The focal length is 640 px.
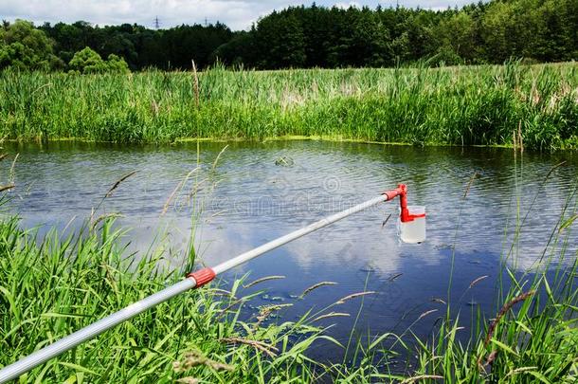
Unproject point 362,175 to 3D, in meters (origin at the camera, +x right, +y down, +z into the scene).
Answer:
(0.92, -0.20, 7.99)

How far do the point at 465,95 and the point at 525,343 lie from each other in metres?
8.09

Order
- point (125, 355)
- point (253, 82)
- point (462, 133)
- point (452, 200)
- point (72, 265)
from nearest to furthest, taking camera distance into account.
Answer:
point (125, 355)
point (72, 265)
point (452, 200)
point (462, 133)
point (253, 82)

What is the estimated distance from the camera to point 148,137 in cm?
1162

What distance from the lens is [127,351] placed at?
2434 mm

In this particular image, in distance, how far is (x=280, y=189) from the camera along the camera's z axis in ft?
23.6

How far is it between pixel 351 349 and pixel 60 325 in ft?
4.78

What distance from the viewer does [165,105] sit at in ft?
40.8

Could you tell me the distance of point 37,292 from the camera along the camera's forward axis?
9.27 feet

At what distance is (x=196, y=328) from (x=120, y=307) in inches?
13.3

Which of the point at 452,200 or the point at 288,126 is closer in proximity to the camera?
the point at 452,200

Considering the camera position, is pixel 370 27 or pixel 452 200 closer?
pixel 452 200

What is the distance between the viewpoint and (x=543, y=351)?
2527 millimetres

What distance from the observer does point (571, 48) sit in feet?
170

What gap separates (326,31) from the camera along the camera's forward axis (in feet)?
221

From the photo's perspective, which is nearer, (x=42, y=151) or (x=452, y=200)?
(x=452, y=200)

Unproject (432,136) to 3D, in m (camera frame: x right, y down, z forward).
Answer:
(2.45, -0.95, 10.88)

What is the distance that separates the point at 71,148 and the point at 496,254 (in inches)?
330

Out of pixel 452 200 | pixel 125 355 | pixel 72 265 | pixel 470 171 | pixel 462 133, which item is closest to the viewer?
pixel 125 355

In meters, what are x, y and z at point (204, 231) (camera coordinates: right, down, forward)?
(-0.73, 0.34, 5.46)

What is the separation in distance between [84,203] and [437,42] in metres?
57.4

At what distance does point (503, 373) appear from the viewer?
2.55 meters

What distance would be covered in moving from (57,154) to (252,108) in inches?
149
